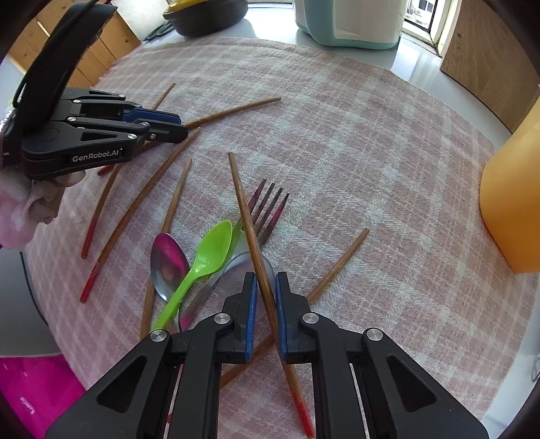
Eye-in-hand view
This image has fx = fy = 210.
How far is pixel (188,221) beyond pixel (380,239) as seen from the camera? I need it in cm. 2.5 centimeters.
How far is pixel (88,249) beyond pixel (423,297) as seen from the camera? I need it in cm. 5.3 centimeters.
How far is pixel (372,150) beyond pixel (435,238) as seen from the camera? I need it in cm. 2.5 centimeters.
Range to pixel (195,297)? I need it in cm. 13.4 centimeters.
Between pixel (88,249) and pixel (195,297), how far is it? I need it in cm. 14.9 centimeters.
